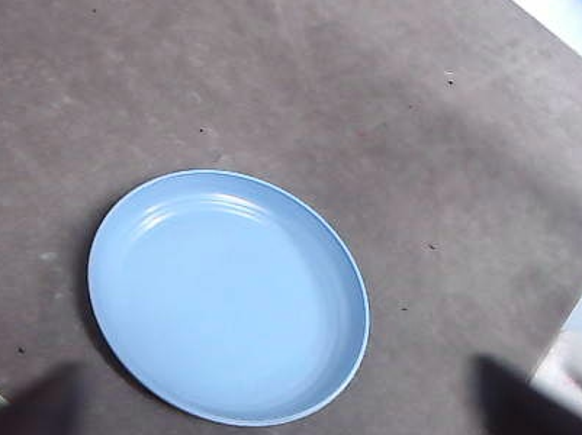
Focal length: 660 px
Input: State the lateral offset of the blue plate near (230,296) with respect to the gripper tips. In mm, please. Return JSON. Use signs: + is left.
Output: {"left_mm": 37}
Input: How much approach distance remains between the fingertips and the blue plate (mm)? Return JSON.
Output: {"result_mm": 315}
